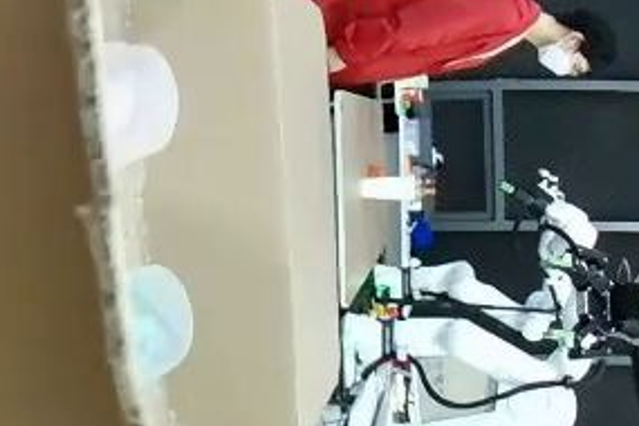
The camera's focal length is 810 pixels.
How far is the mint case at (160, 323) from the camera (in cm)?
44.9
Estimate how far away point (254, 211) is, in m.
0.476
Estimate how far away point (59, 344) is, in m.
0.246
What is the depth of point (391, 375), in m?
3.198
